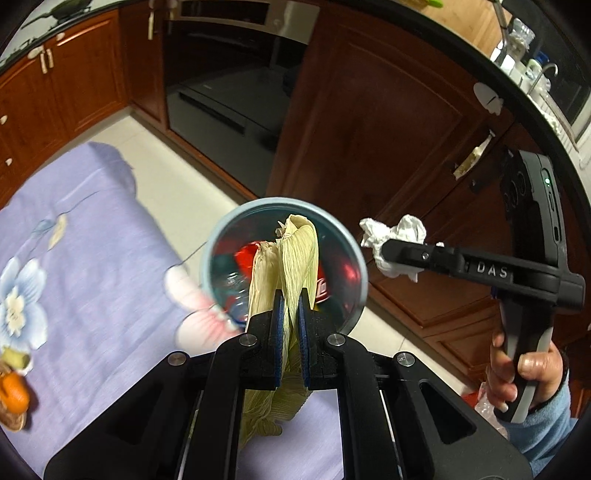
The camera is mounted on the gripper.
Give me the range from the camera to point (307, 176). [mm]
545 millimeters.
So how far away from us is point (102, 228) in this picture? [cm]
20.0 centimeters.
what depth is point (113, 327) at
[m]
0.159 meters.
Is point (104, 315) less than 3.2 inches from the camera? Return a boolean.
False
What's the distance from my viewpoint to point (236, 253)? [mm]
393 millimeters.
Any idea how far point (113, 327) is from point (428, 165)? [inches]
19.8 inches.
